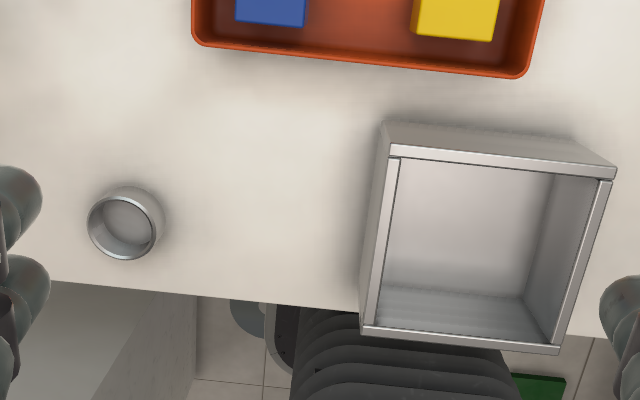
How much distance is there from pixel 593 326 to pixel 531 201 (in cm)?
14.0

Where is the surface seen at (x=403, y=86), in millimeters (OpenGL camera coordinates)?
(63, 85, -398)

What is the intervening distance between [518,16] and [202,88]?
233mm

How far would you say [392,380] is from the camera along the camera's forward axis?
2.114 feet

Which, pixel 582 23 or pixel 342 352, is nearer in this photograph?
pixel 582 23

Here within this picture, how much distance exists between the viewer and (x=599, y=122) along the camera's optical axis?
40.3cm

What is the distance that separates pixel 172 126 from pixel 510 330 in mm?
305

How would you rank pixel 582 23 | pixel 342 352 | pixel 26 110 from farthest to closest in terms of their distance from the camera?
pixel 342 352, pixel 26 110, pixel 582 23

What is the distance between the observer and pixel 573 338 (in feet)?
4.803

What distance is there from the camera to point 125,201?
0.413m

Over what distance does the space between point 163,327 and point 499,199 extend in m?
0.912

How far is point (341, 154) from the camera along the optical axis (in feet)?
1.374

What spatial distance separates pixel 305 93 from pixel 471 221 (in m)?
0.168

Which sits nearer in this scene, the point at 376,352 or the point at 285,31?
the point at 285,31

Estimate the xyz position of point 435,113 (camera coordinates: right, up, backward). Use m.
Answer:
(0.088, 0.066, -0.405)

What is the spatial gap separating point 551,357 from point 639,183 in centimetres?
122.9

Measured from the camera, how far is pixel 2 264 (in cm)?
10.3

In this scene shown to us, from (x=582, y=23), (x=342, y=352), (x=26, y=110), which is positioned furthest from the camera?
(x=342, y=352)

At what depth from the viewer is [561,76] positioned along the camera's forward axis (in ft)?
1.285

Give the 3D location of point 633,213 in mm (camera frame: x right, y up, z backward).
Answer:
(253, -11, -428)

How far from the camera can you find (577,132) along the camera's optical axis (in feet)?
1.332

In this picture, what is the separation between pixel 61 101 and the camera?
1.350 ft

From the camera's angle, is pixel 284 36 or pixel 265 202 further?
pixel 265 202
